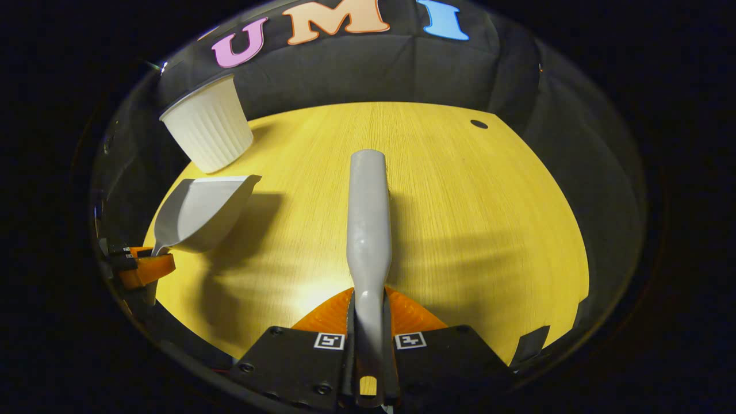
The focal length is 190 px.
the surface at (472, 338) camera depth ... 6.5 centimetres
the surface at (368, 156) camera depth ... 15.7 centimetres
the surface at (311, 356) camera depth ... 6.0 centimetres
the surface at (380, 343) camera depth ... 9.8 centimetres
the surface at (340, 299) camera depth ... 12.6 centimetres
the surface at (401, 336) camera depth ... 7.6 centimetres
